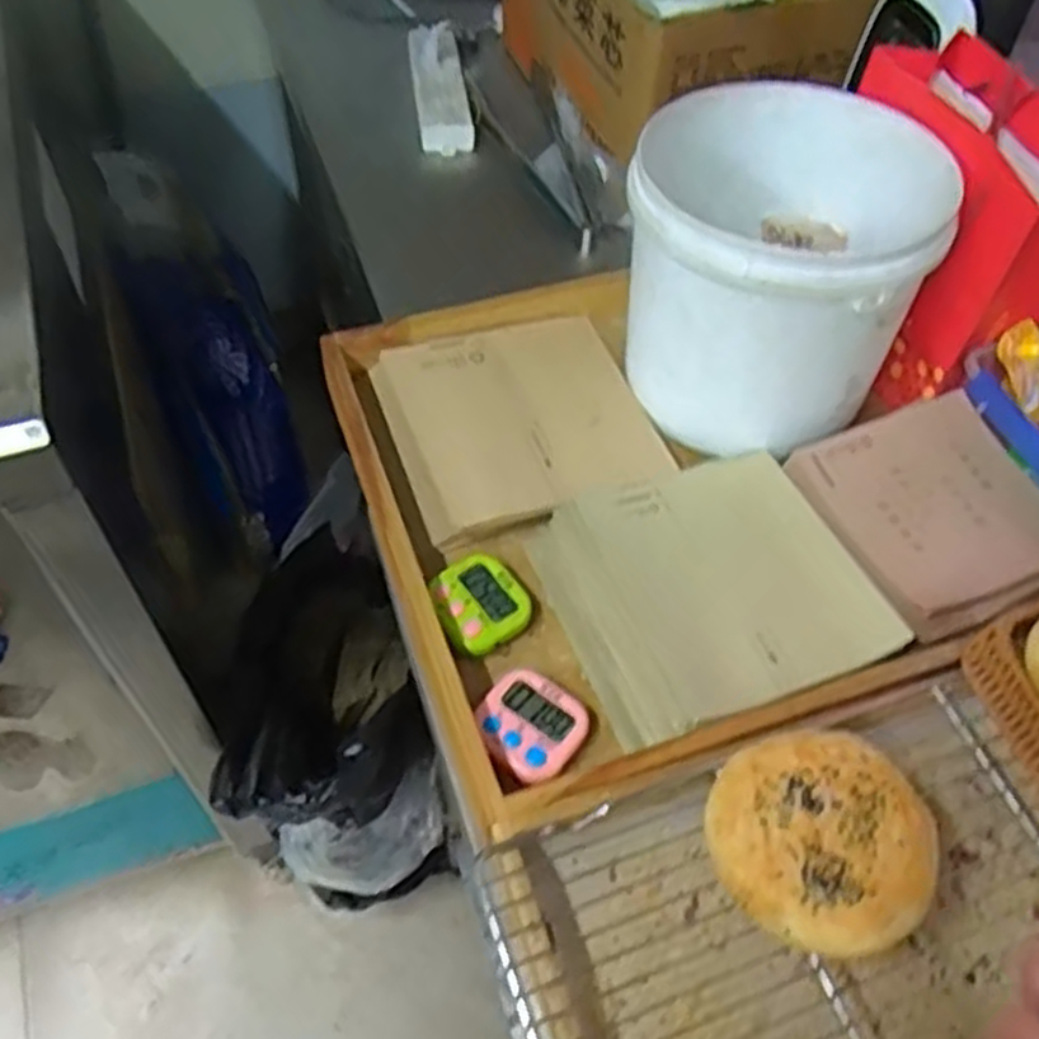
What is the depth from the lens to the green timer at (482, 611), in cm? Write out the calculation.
Edge pixels: (458, 560), (505, 644)
Real size parallel to the image plane ~ 6.5 cm
Size in pixels = sqrt((505 - 458)**2 + (644 - 560)**2) = 96 px
Focal length ~ 950 px
Depth = focal length * real size / size in pixels = 950 * 6.5 / 96 = 64.3 cm
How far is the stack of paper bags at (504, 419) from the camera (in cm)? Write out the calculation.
Edge pixels: (398, 454), (624, 378)
Real size parallel to the image plane ~ 18.1 cm
Size in pixels = sqrt((624 - 398)**2 + (454 - 378)**2) = 238 px
Depth = focal length * real size / size in pixels = 950 * 18.1 / 238 = 72.2 cm
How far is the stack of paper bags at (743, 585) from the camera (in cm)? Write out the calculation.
Edge pixels: (573, 650), (846, 548)
Real size parallel to the image plane ~ 19.5 cm
Size in pixels = sqrt((846 - 573)**2 + (650 - 548)**2) = 291 px
Depth = focal length * real size / size in pixels = 950 * 19.5 / 291 = 63.7 cm
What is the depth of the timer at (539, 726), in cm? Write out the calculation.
Edge pixels: (487, 691), (572, 759)
Real size parallel to the image plane ~ 6.7 cm
Size in pixels = sqrt((572 - 487)**2 + (759 - 691)**2) = 109 px
Depth = focal length * real size / size in pixels = 950 * 6.7 / 109 = 58.4 cm
